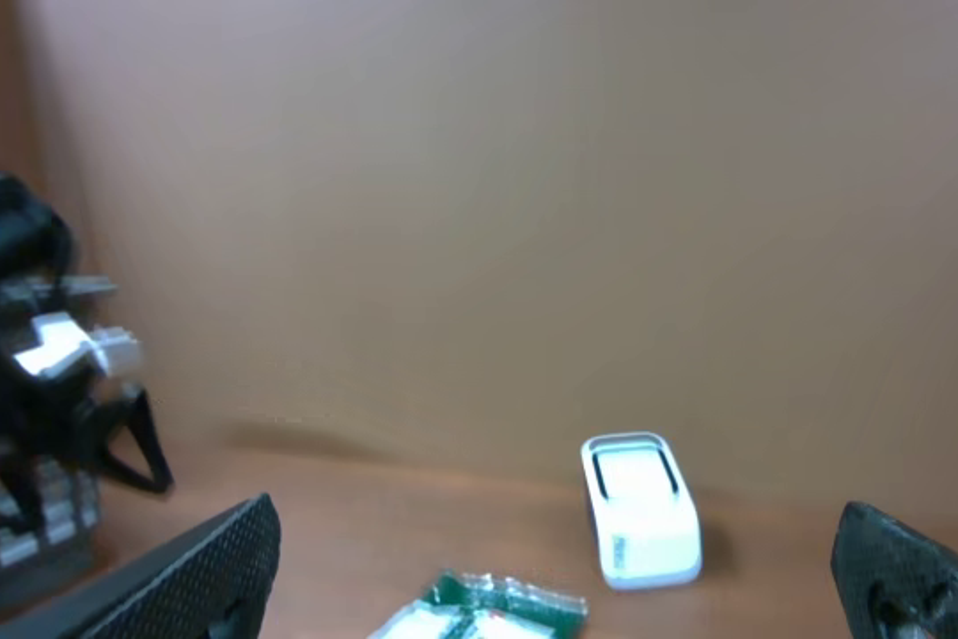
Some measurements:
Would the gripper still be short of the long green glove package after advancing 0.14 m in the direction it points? Yes
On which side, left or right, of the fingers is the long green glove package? left
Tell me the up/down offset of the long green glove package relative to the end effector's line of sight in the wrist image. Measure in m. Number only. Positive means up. -0.338
